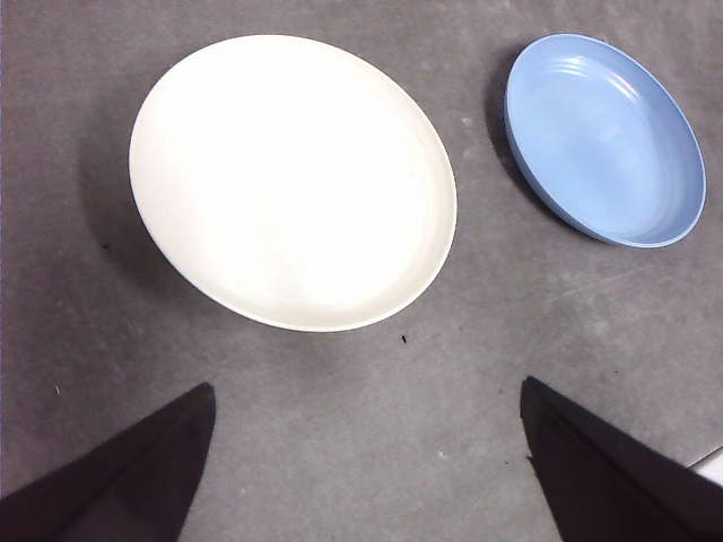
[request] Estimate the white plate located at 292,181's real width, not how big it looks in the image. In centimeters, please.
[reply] 20.0 centimeters
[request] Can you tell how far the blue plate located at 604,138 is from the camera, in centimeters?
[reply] 45.8 centimeters
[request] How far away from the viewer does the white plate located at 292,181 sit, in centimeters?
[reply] 33.9 centimeters
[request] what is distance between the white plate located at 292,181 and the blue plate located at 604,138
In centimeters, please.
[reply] 29.2 centimeters
